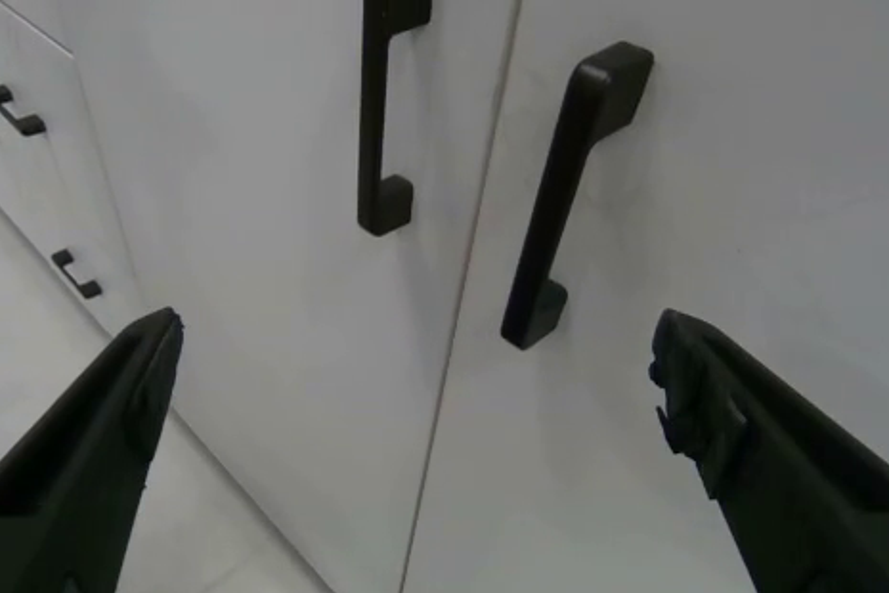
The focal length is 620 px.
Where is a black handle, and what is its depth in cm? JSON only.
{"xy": [608, 75], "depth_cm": 14.7}
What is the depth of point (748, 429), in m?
0.090
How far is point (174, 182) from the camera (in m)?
0.455
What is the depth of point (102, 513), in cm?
8.3
